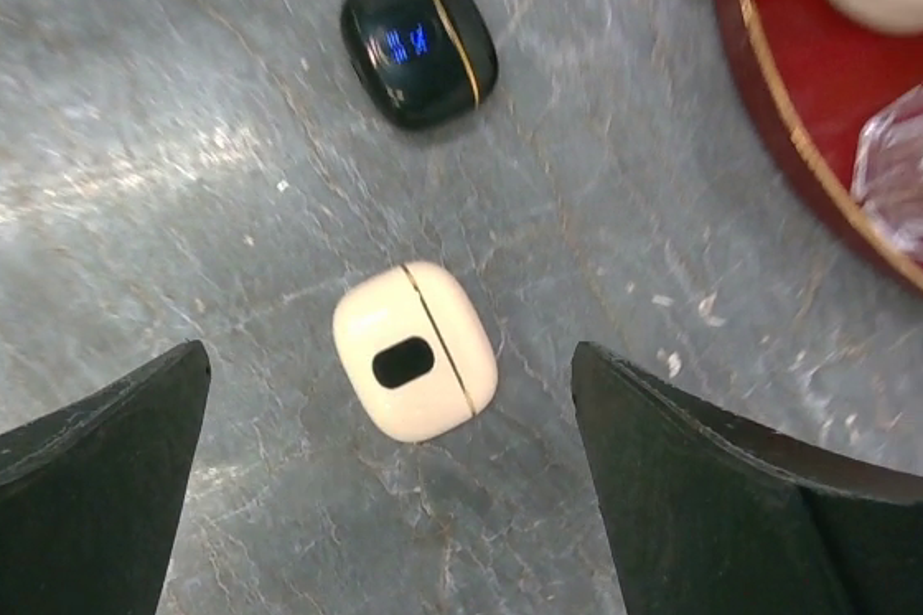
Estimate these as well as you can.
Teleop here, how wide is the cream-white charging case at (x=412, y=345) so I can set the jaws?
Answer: About 43 mm
